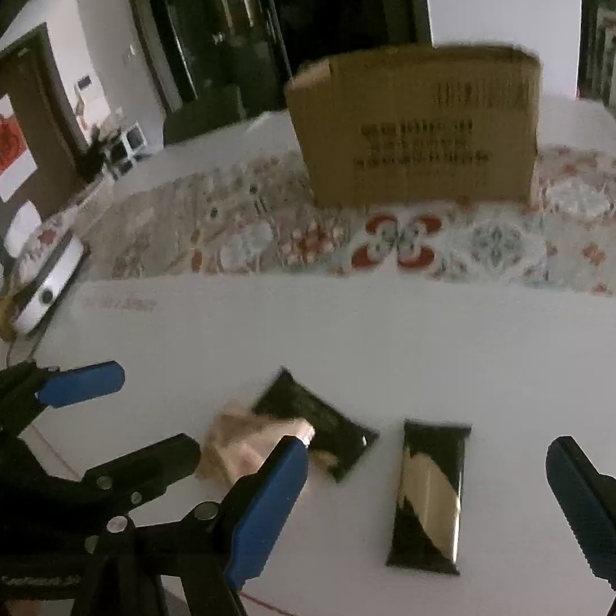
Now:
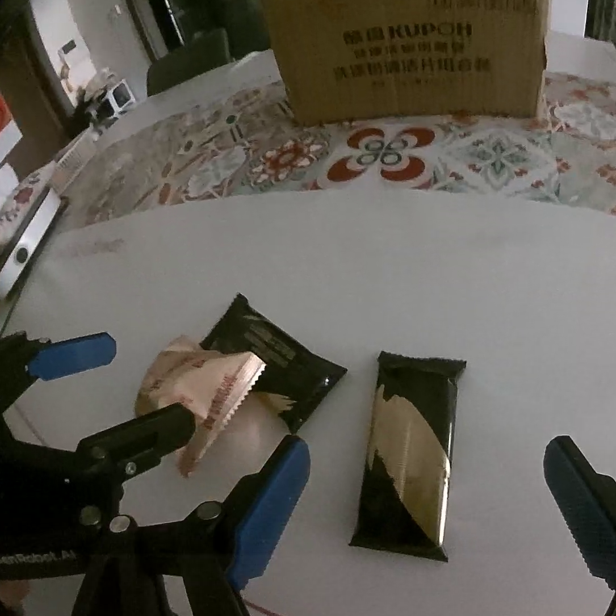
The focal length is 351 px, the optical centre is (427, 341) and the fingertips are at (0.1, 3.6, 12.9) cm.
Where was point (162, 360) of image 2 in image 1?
[222, 422]
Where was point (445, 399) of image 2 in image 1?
[456, 455]
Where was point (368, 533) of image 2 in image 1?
[399, 556]
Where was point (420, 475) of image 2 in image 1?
[438, 512]
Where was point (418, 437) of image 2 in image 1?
[436, 484]
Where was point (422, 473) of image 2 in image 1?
[440, 510]
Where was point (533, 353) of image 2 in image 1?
[524, 417]
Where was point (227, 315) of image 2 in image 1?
[274, 386]
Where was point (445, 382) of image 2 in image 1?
[455, 442]
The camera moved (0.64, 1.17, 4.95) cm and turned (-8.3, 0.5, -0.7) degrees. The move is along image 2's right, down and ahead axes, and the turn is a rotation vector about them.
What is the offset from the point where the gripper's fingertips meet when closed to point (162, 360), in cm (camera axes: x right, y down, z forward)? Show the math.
Same point in image 1: (222, 422)
Lens distortion: too large to triangulate
Depth by eye ≈ 14.1 cm
Right of the camera ≈ -13.5 cm
Down from the camera ≈ 1.0 cm
Offset = (right, down, depth) - fingertips = (-13.5, 1.0, 14.1) - (0.1, 3.6, 12.9) = (-13.6, -2.6, 1.2) cm
Between the fingers? no
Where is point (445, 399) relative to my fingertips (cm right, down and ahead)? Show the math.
Same point in image 1: (456, 455)
Lens distortion: small
Corrected for the turn = (456, 455) rotated by (8.3, -0.5, 0.7) degrees = (451, 401)
Shift in x = 451 - 445 = 6 px, too small to triangulate
Depth by eye ≈ 14.4 cm
Right of the camera = (x - centre x) * depth / focal length = (445 - 427) * 14.4 / 351 = 0.7 cm
Down from the camera = (y - centre y) * depth / focal length = (399 - 341) * 14.4 / 351 = 2.4 cm
Offset = (right, down, depth) - fingertips = (0.7, 2.4, 14.4) - (0.1, 3.6, 12.9) = (0.6, -1.2, 1.5) cm
Between the fingers? no
